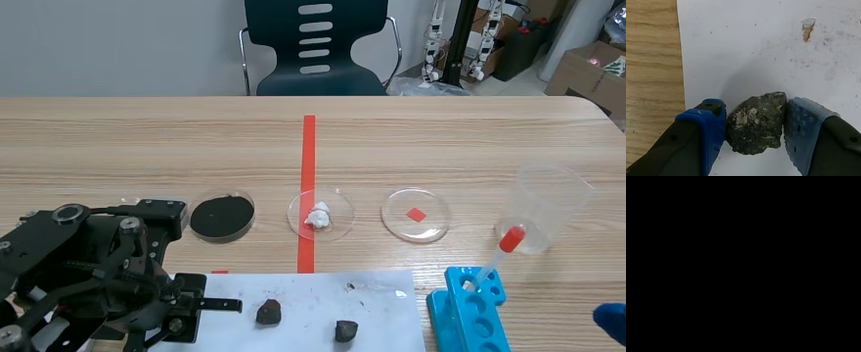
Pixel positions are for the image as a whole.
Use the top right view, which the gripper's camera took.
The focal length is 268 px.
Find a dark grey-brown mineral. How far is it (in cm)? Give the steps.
Pixel: (757, 123)
Endpoints: (726, 123), (783, 123)
Size in the image = 783 - 726 = 57 px
Real size ≈ 2.7 cm
Distance = focal length · real size / size in the image = 268 · 2.7 / 57 = 12.7 cm
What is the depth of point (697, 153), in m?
0.11
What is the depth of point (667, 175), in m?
0.09
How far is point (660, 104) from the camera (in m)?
0.12
